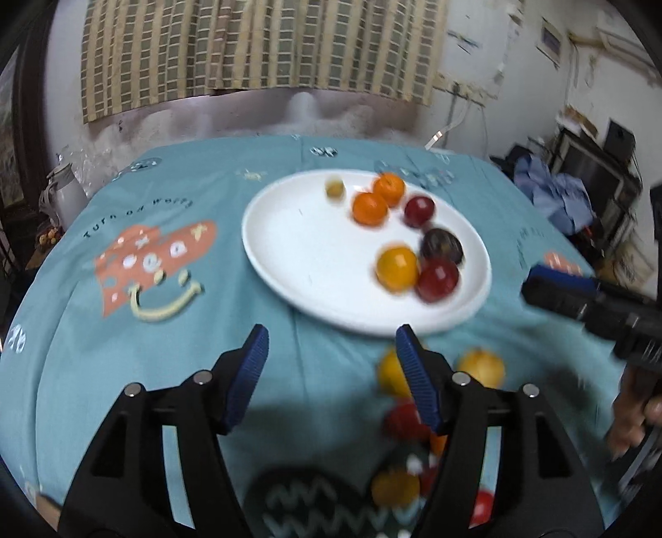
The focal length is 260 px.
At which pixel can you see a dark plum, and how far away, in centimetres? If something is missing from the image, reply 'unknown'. (441, 244), 23.1 centimeters
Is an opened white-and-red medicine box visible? no
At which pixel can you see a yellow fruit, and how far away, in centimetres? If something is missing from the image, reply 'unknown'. (396, 267), 20.6 centimeters
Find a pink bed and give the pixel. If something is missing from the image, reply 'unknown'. unknown
